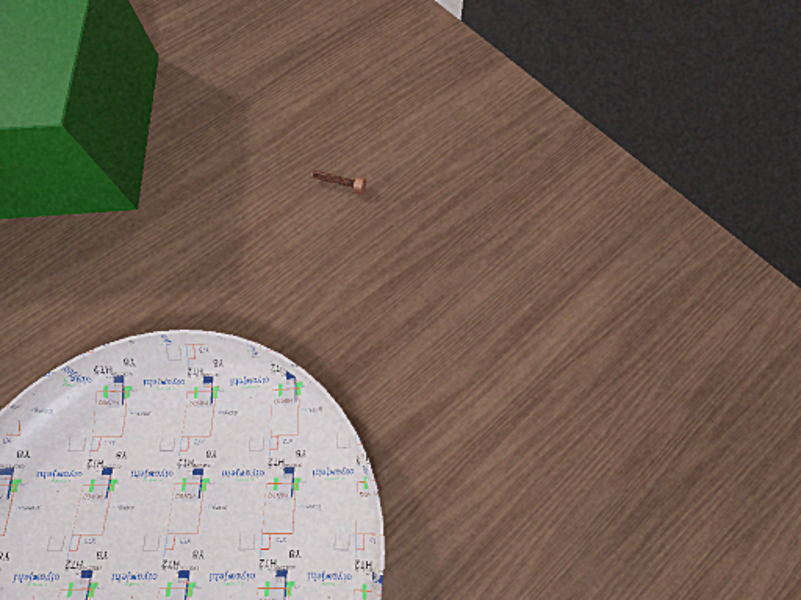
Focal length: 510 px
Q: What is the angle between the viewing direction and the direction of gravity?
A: 22°
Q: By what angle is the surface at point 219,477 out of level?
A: 0°
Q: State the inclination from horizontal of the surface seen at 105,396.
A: 21°
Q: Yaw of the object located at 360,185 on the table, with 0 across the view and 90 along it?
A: 16°
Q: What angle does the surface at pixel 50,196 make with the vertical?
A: 0°
